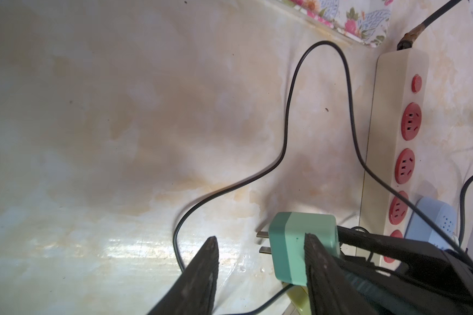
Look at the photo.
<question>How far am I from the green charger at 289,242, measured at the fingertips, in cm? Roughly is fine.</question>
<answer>4 cm</answer>
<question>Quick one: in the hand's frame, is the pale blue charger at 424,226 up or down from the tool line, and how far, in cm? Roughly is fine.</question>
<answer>14 cm down</answer>
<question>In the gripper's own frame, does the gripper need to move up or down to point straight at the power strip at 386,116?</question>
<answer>up</answer>
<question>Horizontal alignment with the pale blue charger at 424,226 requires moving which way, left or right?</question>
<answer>right</answer>
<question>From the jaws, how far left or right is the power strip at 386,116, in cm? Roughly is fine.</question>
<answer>13 cm right</answer>
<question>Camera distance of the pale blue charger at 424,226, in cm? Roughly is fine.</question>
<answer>28 cm</answer>
